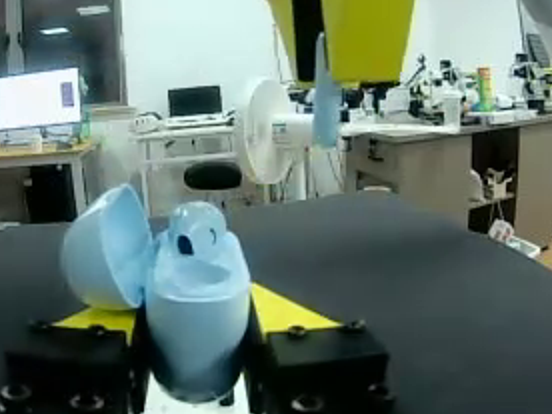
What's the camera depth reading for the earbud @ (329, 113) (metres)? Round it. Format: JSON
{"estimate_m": 0.1}

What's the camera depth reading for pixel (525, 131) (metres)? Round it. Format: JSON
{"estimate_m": 1.6}

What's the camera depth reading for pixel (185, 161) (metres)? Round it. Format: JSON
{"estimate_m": 2.3}

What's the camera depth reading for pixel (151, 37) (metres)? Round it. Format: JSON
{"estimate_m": 2.5}

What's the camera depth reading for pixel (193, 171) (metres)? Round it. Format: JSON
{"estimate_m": 2.0}

